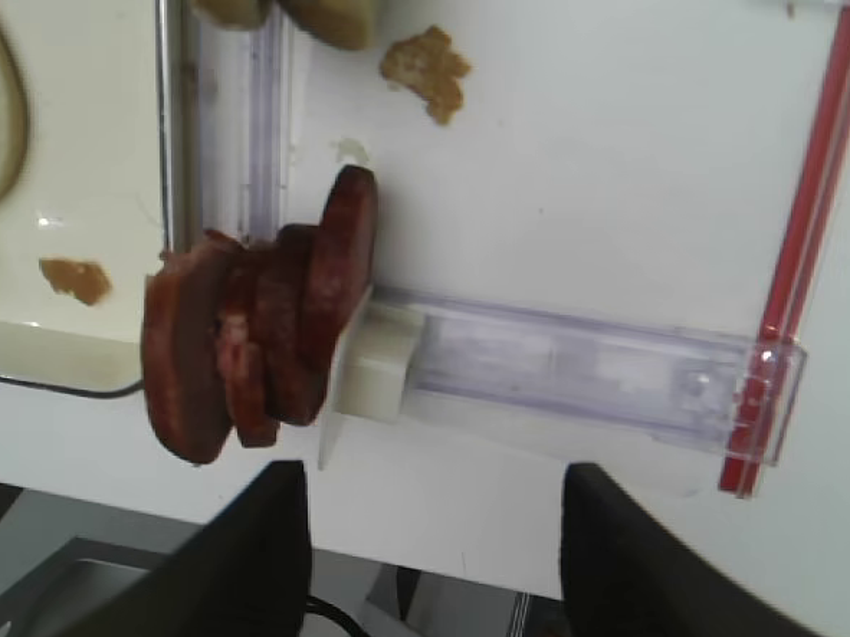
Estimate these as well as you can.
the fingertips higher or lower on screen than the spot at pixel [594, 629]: higher
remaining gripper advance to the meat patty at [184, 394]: 6 centimeters
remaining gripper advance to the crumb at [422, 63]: 12 centimeters
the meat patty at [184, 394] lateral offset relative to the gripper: left 6 centimeters
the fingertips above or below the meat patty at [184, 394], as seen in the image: below
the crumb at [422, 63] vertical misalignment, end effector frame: up 7 centimeters
